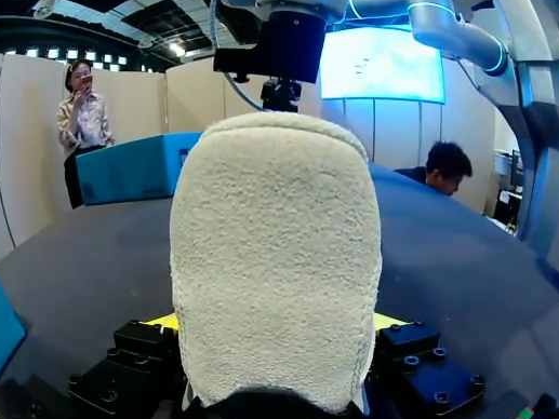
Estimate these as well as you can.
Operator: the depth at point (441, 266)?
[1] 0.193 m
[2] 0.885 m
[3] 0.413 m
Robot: 1
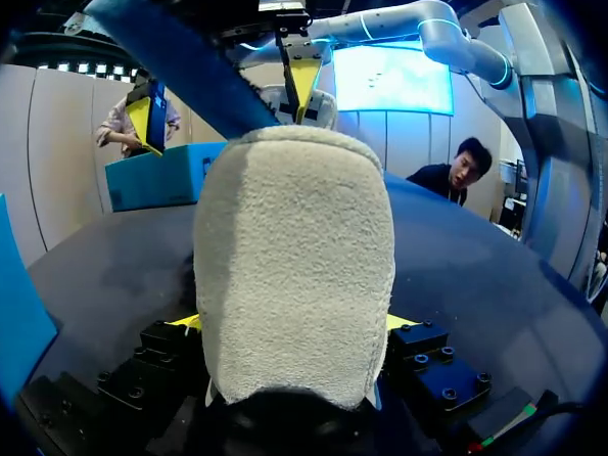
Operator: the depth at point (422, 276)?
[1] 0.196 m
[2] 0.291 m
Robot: 1
